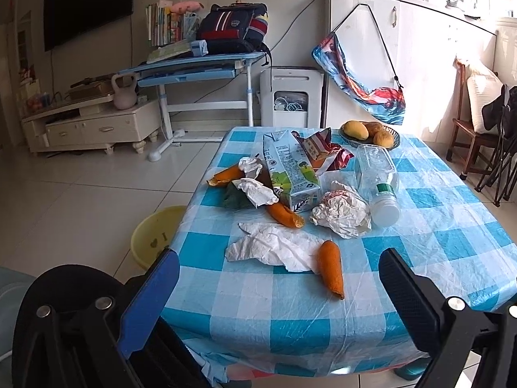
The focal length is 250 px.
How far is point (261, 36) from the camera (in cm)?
109.0
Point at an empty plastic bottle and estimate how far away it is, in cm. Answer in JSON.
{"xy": [378, 177], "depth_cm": 33.5}
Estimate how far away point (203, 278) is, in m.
0.24
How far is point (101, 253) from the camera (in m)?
0.77
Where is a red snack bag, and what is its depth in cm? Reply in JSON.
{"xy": [321, 152], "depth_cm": 34.9}
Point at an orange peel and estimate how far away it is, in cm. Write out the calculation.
Position in the image: (330, 268)
Opposite edges: (317, 271), (342, 269)
Span in pixels = √((342 - 317)² + (271 - 269)²) = 25 px
True span ≈ 2.6 cm
Distance from the camera = focal length · true span / span in pixels = 250 · 2.6 / 25 = 26.0 cm
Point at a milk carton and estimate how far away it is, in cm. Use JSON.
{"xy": [290, 171], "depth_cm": 35.3}
